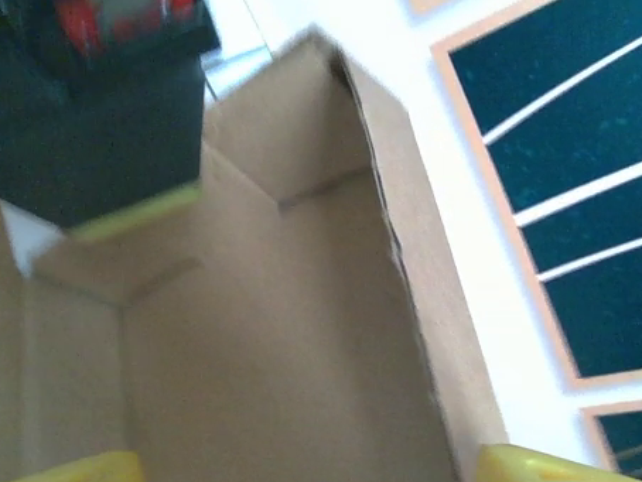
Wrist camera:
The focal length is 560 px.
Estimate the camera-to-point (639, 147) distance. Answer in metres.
About 0.410 m.

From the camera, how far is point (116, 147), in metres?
0.118 m or so.

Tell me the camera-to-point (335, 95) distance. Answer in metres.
I'd estimate 0.152 m.

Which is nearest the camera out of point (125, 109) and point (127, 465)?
Looks like point (127, 465).

